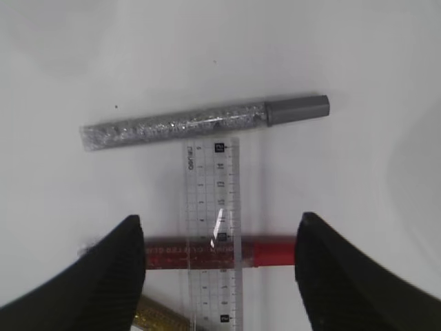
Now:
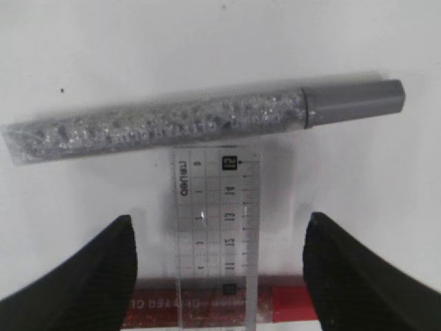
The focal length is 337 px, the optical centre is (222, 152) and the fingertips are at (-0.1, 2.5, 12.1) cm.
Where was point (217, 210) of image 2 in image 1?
[212, 179]
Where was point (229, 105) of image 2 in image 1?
[218, 112]
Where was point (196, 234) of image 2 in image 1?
[199, 195]
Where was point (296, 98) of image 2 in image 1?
[260, 107]
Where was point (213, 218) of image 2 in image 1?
[209, 185]
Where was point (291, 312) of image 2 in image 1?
[267, 259]
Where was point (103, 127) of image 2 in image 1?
[141, 126]
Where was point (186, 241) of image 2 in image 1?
[192, 201]
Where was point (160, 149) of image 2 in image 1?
[176, 140]
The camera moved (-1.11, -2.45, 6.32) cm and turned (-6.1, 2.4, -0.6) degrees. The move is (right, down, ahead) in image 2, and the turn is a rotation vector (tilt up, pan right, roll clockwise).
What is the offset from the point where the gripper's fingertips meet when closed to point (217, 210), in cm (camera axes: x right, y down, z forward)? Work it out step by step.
Match in image 1: (212, 179)
Lens distortion: small
With the camera's turn undone = (212, 179) rotated by (6.1, -2.4, 0.6) degrees = (198, 143)
Parallax in y = 143 - 210 = -67 px
Pixels from centre = 143 - 152 = -9 px
Depth = (focal length · move down - pixels from centre · move ahead) / parallax = (337 · (-2.45) - (-9) · 6.32) / (-67) = (-825.65 - (-56.88)) / (-67) = -768.77 / (-67) = 11.5 cm
Right of the camera = (x - centre x) · depth / focal length = (217 - 222) · 11.5 / 337 = -0.2 cm
Down from the camera = (y - centre y) · depth / focal length = (210 - 152) · 11.5 / 337 = 2.0 cm
Offset = (right, down, depth) - fingertips = (-0.2, 2.0, 11.5) - (-0.1, 2.5, 12.1) = (-0.1, -0.5, -0.6) cm
Between the fingers? yes
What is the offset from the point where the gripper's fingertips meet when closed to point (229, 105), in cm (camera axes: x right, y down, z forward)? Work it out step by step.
Match in image 1: (218, 112)
Lens distortion: small
With the camera's turn undone = (218, 112) rotated by (6.1, -2.4, 0.6) degrees = (204, 75)
Parallax in y = 75 - 105 = -30 px
Pixels from centre = 75 - 152 = -77 px
Depth = (focal length · move down - pixels from centre · move ahead) / parallax = (337 · (-2.45) - (-77) · 6.32) / (-30) = (-825.65 - (-486.64)) / (-30) = -339.01 / (-30) = 11.3 cm
Right of the camera = (x - centre x) · depth / focal length = (229 - 222) · 11.3 / 337 = 0.2 cm
Down from the camera = (y - centre y) · depth / focal length = (105 - 152) · 11.3 / 337 = -1.6 cm
Offset = (right, down, depth) - fingertips = (0.2, -1.6, 11.3) - (-0.1, 2.5, 12.1) = (0.3, -4.1, -0.8) cm
Between the fingers? no
